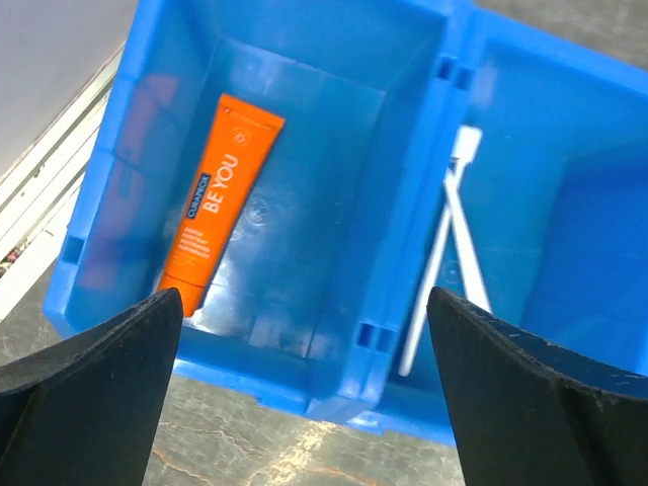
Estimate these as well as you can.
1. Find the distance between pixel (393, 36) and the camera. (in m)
0.241 meters from the camera.
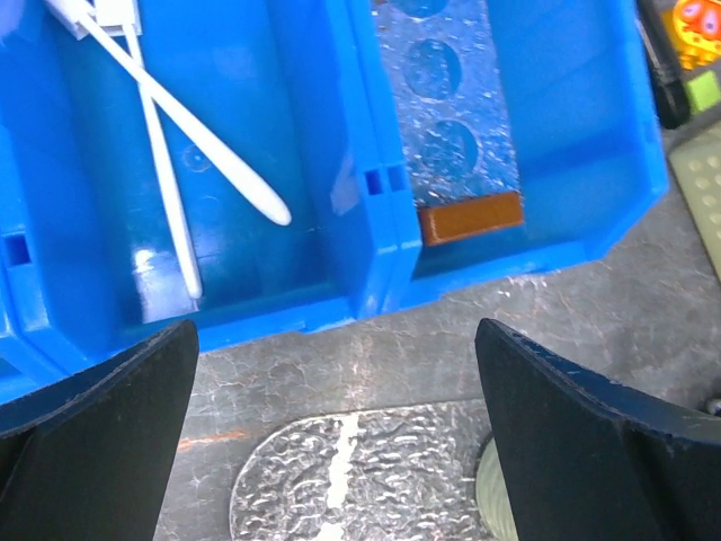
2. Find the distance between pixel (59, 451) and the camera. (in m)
0.074 meters from the camera.
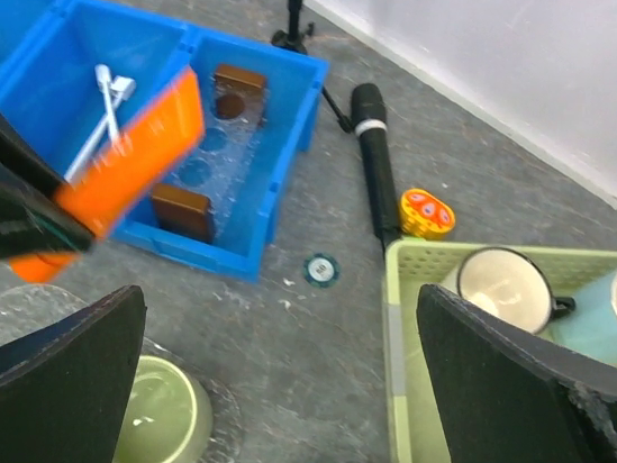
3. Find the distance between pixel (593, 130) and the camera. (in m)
0.604 meters from the camera.
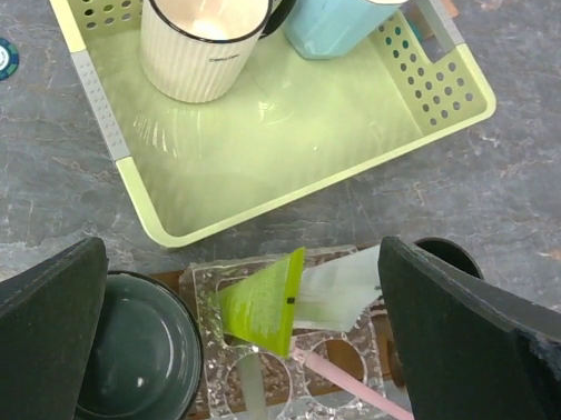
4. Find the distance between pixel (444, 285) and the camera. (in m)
0.104 meters from the camera.
